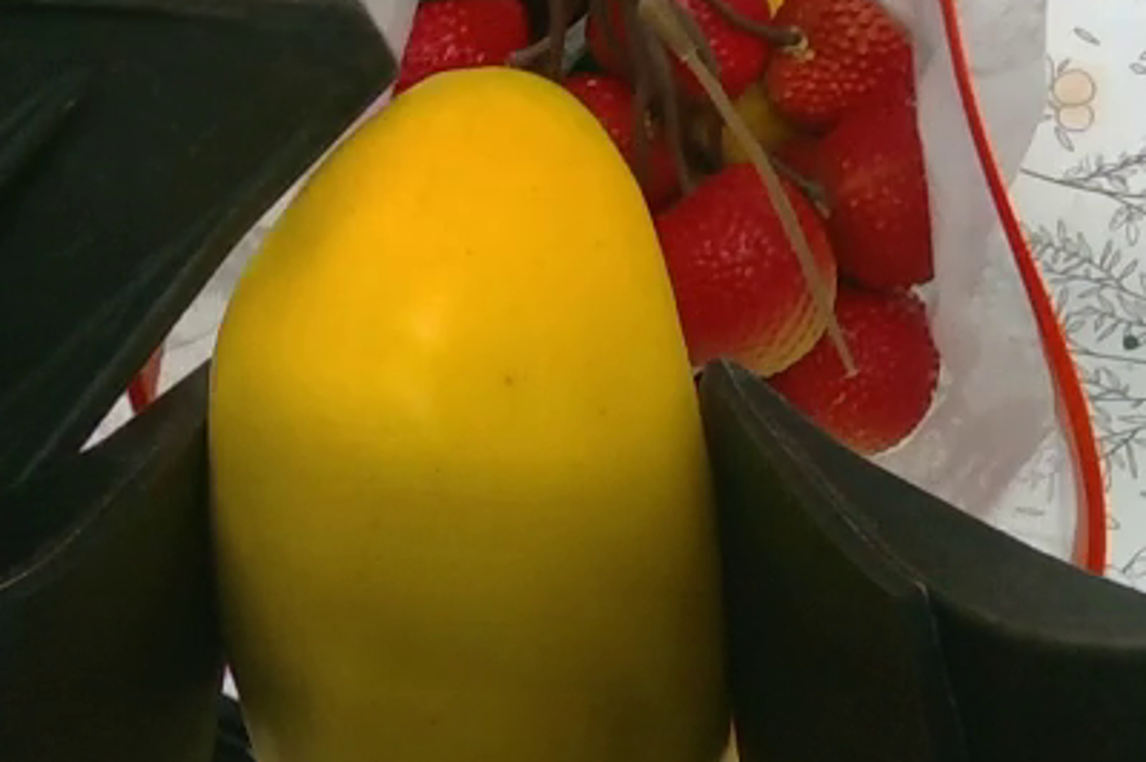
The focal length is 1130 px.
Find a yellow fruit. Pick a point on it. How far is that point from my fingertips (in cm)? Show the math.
Where the fingertips would meet: pixel (483, 389), depth ≈ 14.9 cm
Yellow fruit: pixel (465, 539), depth ≈ 10.2 cm
Ahead = object depth − fingertip depth = 10.2 − 14.9 = -4.7 cm
Right of the fingertips ≈ -0.1 cm
Down from the fingertips ≈ 0.8 cm
Straight-line distance = √(ahead² + right² + down²) = √((-4.7)² + (-0.1)² + 0.8²) = 4.8 cm
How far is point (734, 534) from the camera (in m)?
0.122
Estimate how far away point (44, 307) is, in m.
0.111
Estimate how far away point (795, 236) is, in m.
0.209
